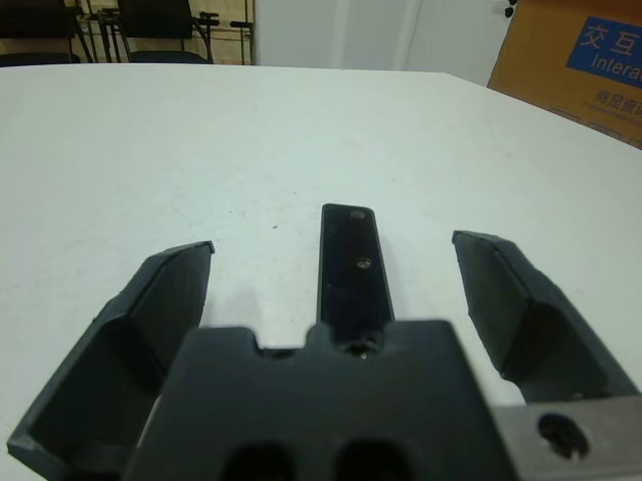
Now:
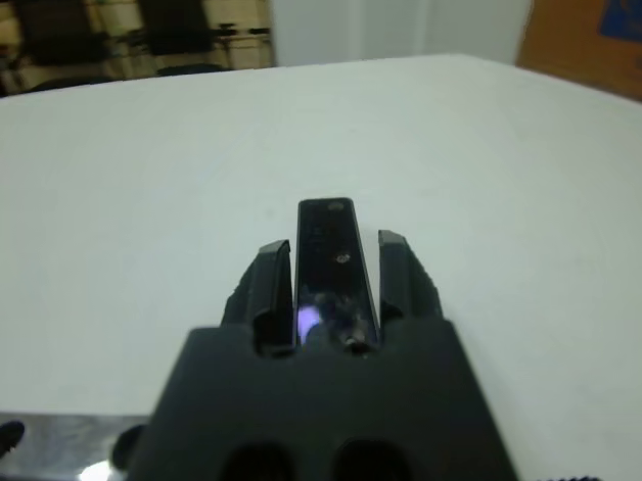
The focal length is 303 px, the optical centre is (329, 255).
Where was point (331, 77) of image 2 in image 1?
[323, 83]
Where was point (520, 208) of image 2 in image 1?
[522, 239]
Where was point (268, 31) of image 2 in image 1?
[251, 26]
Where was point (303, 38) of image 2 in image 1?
[285, 37]
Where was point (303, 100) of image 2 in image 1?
[296, 104]
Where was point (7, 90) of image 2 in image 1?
out of view
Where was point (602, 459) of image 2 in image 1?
out of view
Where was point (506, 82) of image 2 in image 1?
[490, 106]
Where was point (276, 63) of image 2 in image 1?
[258, 60]
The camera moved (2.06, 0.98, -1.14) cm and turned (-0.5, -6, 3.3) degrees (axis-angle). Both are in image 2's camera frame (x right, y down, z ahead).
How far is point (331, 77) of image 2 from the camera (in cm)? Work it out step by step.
Match in image 1: (323, 83)
Lens distortion: small
With the camera's turn undone = (323, 83) rotated by (0.5, 6, -3.3) degrees = (345, 79)
Disparity in x = 345 - 331 = 14 px
Pixels from centre = 345 - 329 = 16 px
Depth = (focal length × move right - pixels from centre × move ahead) / disparity = (303 × 2.06 - 16 × (-1.14)) / 14 = (624.18 - (-18.24)) / 14 = 642.42 / 14 = 45.9 cm
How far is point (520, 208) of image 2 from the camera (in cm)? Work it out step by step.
Match in image 1: (522, 239)
Lens distortion: small
With the camera's turn undone = (522, 239) rotated by (0.5, 6, -3.3) degrees = (569, 222)
Disparity in x = 569 - 520 = 49 px
Pixels from centre = 569 - 329 = 240 px
Depth = (focal length × move right - pixels from centre × move ahead) / disparity = (303 × 2.06 - 240 × (-1.14)) / 49 = (624.18 - (-273.6)) / 49 = 897.78 / 49 = 18.3 cm
